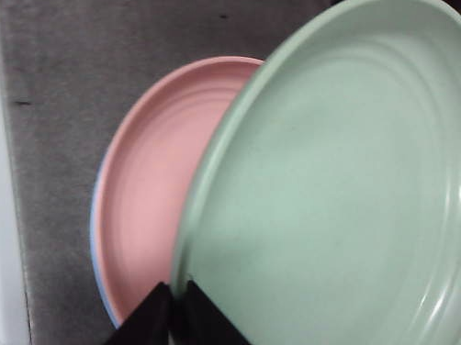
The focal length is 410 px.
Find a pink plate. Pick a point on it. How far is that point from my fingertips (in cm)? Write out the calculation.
Where the fingertips would meet: pixel (177, 296), depth ~ 12.3 cm
Pink plate: pixel (150, 189), depth ~ 24.7 cm
Forward = object depth - fingertip depth = 24.7 - 12.3 = 12.4 cm
Right of the fingertips ~ -1.6 cm
Down from the fingertips ~ -3.4 cm
Straight-line distance = sqrt(forward**2 + right**2 + down**2) = sqrt(12.4**2 + (-1.6)**2 + (-3.4)**2) = 13.0 cm
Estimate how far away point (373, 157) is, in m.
0.179
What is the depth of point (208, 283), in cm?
14.3
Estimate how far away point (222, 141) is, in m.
0.113
